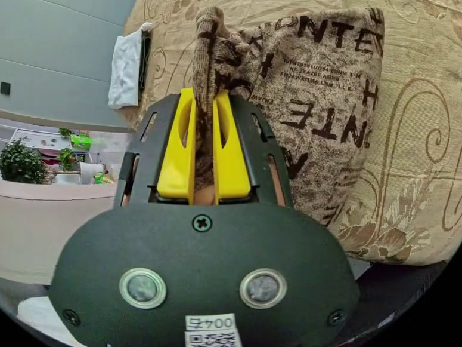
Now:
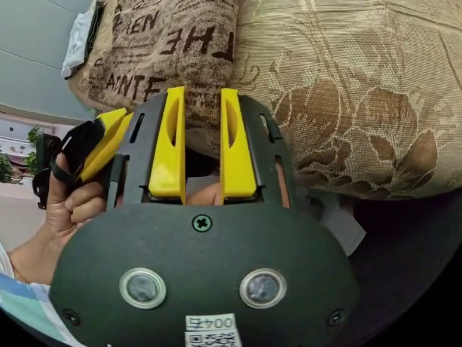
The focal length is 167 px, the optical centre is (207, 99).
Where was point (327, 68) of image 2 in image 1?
[377, 215]
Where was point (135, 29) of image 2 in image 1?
hidden
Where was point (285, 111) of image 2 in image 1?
[345, 234]
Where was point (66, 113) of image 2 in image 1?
[104, 122]
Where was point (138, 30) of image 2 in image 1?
hidden
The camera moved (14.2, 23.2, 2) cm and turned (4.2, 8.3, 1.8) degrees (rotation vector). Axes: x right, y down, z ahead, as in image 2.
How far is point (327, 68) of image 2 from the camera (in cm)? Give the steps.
Same point in image 1: (377, 215)
Lens distortion: too large to triangulate
Depth ≈ 15.2 cm
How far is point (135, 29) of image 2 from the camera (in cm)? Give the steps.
Same point in image 1: hidden, so can't triangulate
Depth ≈ 28.0 cm
